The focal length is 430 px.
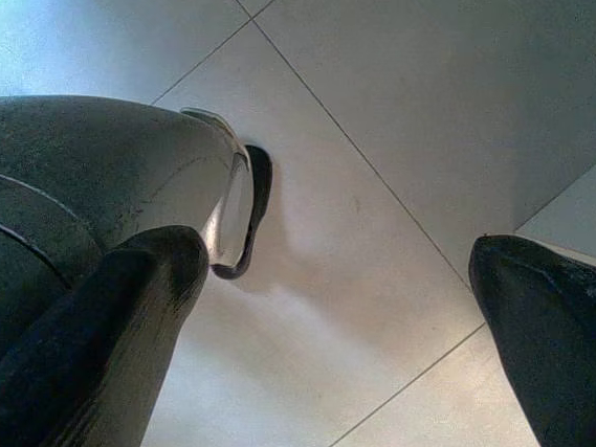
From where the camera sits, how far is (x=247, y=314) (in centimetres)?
64.0

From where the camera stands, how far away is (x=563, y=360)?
69 mm

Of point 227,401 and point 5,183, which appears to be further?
point 227,401

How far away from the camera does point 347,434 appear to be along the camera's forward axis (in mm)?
681

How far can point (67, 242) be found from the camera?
92 millimetres

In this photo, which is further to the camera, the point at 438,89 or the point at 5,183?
the point at 438,89

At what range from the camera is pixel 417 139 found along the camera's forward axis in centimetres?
60.5

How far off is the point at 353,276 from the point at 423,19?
379 millimetres

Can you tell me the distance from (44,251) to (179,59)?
1.796ft

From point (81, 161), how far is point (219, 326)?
0.556 m

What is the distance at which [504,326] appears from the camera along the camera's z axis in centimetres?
8.8

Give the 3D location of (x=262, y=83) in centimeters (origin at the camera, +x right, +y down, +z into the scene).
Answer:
(-4.9, -19.4, 58.1)

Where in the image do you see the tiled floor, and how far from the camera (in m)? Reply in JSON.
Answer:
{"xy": [391, 119], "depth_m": 0.598}

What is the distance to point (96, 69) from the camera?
57.5 cm

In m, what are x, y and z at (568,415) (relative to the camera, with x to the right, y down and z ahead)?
(0.044, 0.031, 0.070)

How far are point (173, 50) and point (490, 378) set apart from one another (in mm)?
688

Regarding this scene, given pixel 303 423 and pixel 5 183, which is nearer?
pixel 5 183

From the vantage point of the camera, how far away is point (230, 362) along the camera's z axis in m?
0.652
